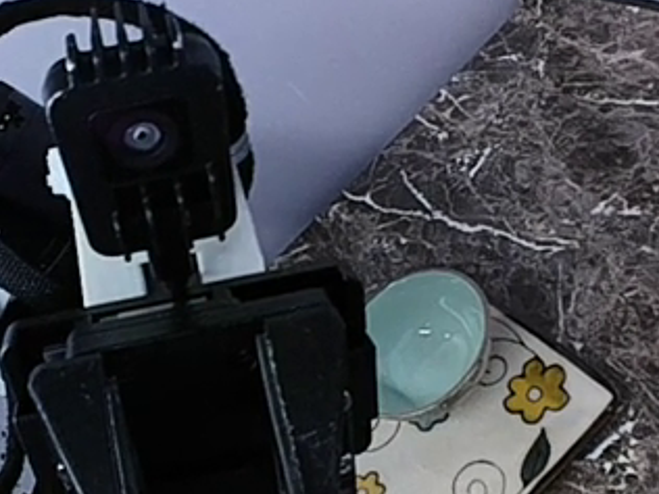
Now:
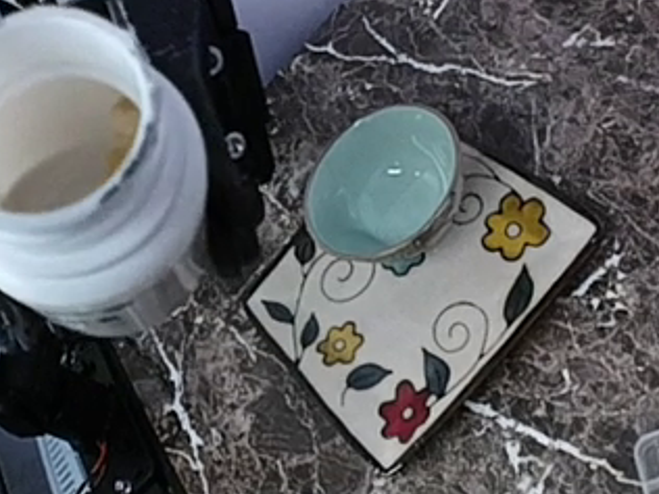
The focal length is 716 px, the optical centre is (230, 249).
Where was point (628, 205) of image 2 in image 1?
[644, 374]
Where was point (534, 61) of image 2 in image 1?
[564, 227]
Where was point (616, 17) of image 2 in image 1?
[643, 187]
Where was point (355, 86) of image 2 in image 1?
[390, 239]
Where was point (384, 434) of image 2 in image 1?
out of view
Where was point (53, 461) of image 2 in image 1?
out of view
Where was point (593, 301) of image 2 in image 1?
[605, 464]
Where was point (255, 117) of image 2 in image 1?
moved
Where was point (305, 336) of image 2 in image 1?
hidden
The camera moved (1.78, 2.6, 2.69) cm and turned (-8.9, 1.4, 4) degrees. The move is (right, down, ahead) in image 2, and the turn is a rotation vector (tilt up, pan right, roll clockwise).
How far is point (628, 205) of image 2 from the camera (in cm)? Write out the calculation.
Match in image 1: (644, 374)
Lens distortion: too large to triangulate
Estimated depth: about 40.8 cm
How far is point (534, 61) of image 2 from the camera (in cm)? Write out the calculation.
Match in image 1: (564, 227)
Lens distortion: too large to triangulate
Estimated depth: about 51.0 cm
